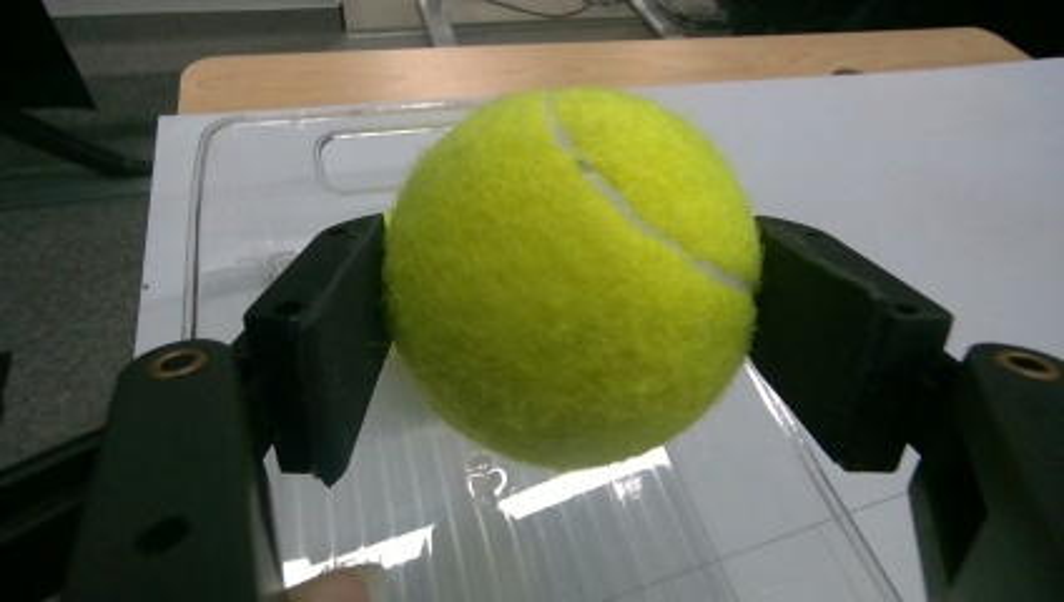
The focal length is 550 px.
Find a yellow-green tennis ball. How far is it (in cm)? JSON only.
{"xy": [573, 259], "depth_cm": 8.1}
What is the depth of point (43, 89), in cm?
100.9
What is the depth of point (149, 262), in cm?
25.1
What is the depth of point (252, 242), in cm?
26.3
